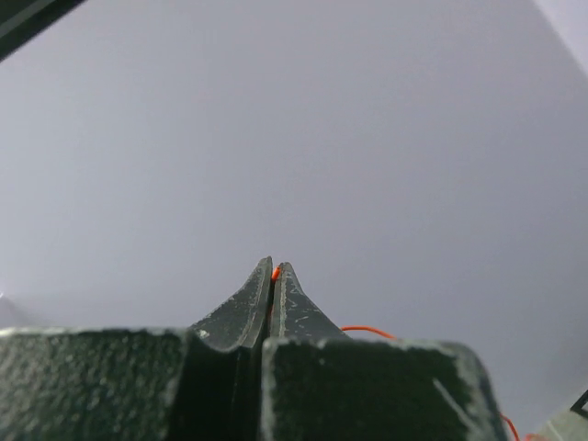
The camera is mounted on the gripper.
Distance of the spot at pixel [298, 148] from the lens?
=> 23.0 inches
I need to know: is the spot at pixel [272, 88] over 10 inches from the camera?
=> yes
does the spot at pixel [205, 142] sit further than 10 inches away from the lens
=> yes
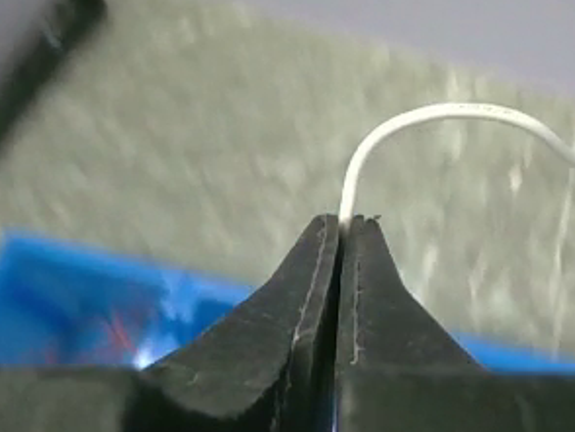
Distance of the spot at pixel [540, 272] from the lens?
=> 22.3 inches
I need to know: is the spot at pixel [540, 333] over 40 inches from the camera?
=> no
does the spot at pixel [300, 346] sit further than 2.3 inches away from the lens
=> yes
